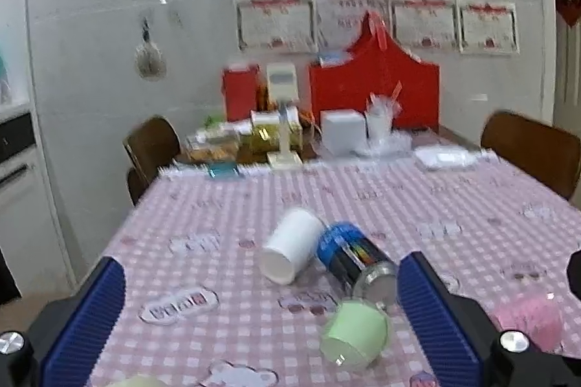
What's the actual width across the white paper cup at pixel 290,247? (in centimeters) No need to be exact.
6 centimeters, roughly.
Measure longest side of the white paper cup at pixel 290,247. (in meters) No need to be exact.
0.10 meters, roughly.
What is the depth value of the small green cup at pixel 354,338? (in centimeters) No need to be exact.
About 32 centimeters from the camera.
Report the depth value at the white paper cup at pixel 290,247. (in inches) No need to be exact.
Around 19 inches.
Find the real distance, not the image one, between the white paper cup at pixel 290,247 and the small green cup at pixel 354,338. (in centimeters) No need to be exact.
Estimated: 17 centimeters.
